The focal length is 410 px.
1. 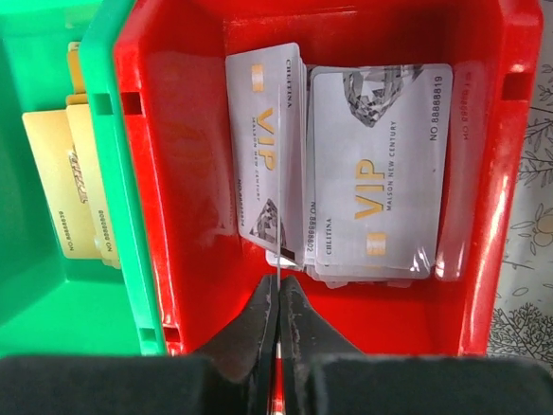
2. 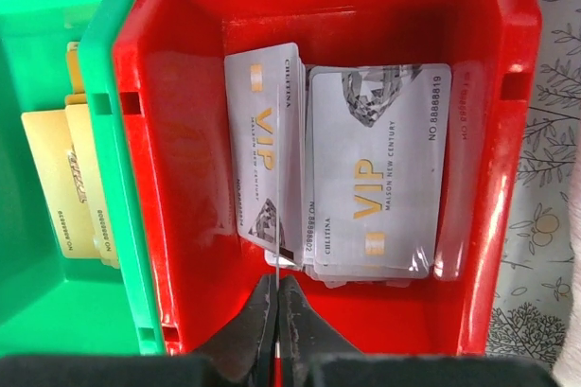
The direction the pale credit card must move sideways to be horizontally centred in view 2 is left.
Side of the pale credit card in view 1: right.
